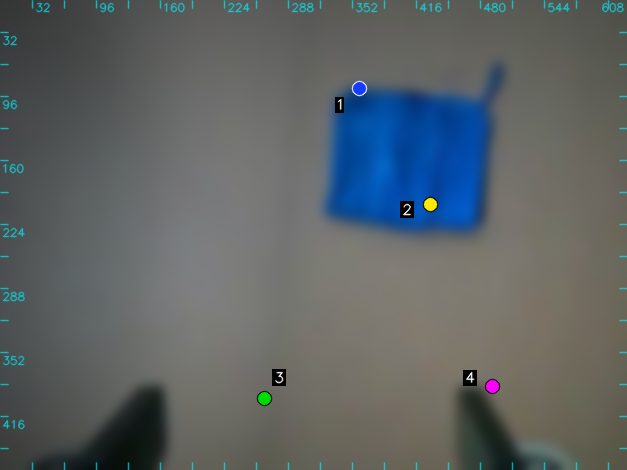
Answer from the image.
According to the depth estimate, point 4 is 23.2 inches from the camera.
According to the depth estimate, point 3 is 24.1 inches from the camera.
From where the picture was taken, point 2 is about 21.6 inches away.
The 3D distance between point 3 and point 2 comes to 12.2 inches.
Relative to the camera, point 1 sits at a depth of 21.4 inches.
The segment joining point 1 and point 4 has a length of 15.3 inches.
